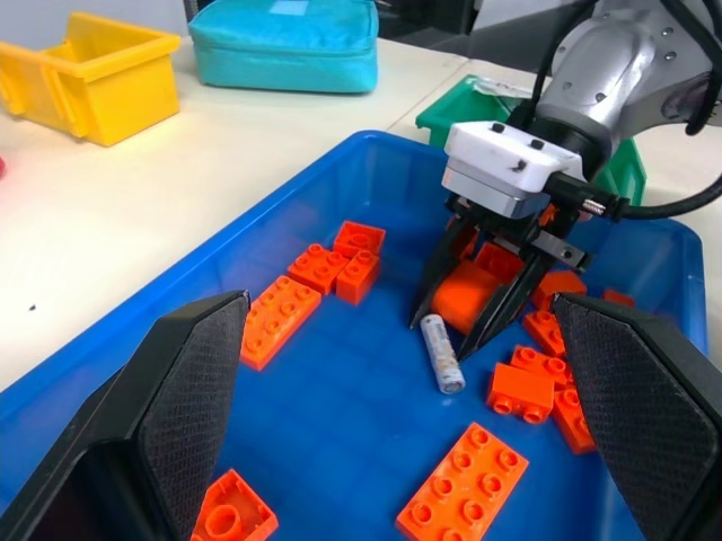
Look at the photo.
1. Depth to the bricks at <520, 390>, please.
0.221m.
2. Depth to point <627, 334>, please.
0.074m.
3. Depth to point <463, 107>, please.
0.401m.
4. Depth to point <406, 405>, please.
0.228m.
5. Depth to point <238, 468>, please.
0.201m.
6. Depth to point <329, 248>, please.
0.314m.
